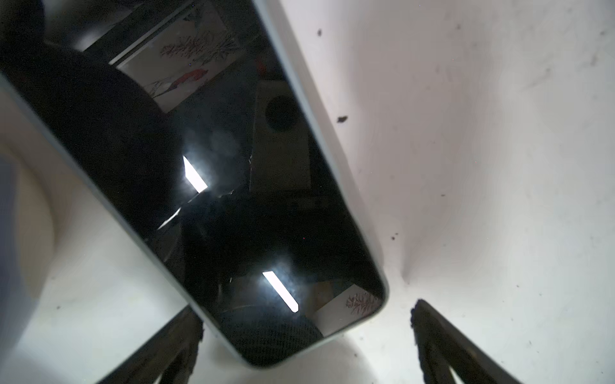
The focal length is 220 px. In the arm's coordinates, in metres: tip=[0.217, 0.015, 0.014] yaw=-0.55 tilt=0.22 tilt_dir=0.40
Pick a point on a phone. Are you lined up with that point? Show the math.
Phone: pixel (184, 112)
Going straight down, the gripper lands at: (304, 312)
Error right in the image ≈ -0.037 m
Error up in the image ≈ 0.078 m
Image right, in the arm's axes = (cos(yaw), sin(yaw)) = (cos(-0.55), sin(-0.55)) = (0.853, -0.523)
Image up, in the arm's axes = (-sin(yaw), cos(yaw)) = (0.523, 0.853)
Move = error right · image right + error up · image up = -0.037 · (0.853, -0.523) + 0.078 · (0.523, 0.853) = (0.009, 0.086) m
New position = tip + move = (0.217, 0.015) + (0.009, 0.086) = (0.226, 0.101) m
Distance to move = √(0.009² + 0.086²) = 0.086 m
Lined up (within 0.02 m)? 0.086 ≥ 0.02, so no
